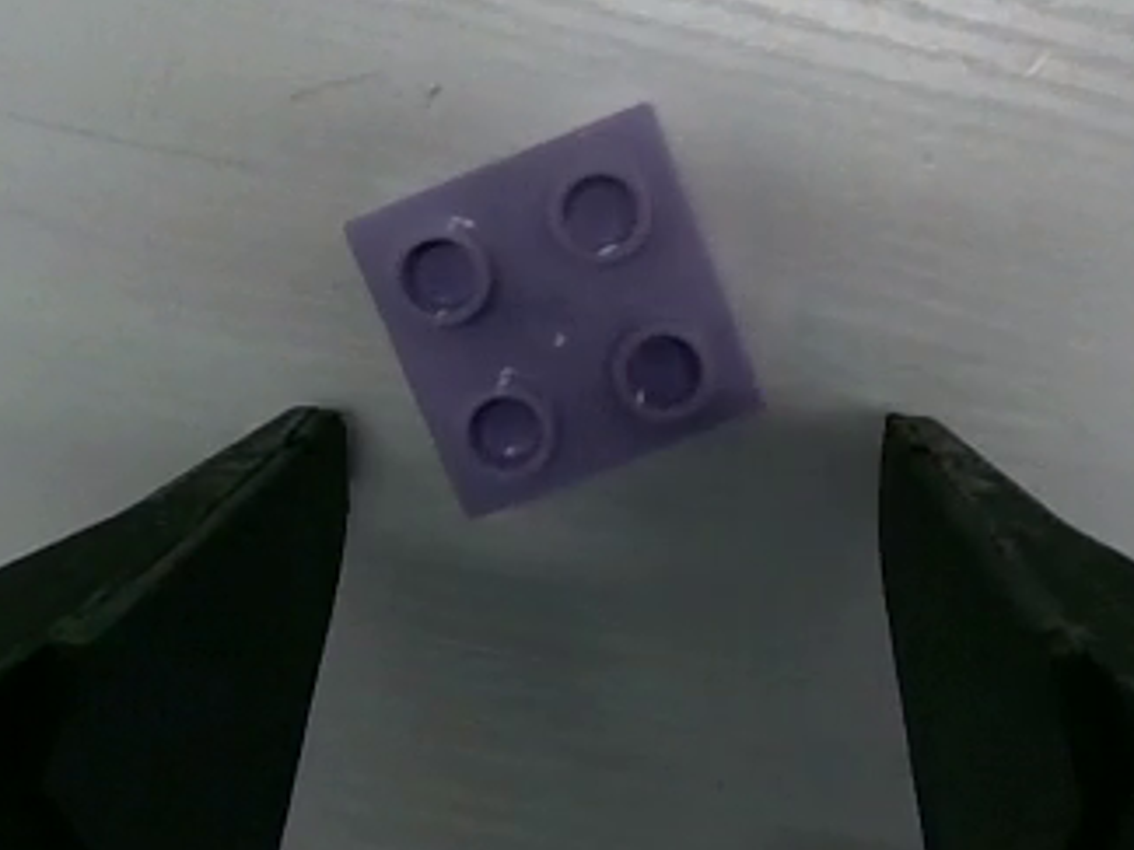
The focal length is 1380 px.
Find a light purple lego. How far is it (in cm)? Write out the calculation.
Position in the image: (547, 292)
Edges: (496, 162), (617, 464)
Apparent size = √((617 − 496)² + (464 − 162)²) = 325 px
Real size ≈ 3.1 cm
Distance = focal length × real size ÷ apparent size = 1380 × 3.1 ÷ 325 = 13.2 cm
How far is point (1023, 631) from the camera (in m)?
0.088
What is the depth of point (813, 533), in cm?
15.3
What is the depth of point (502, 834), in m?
0.158
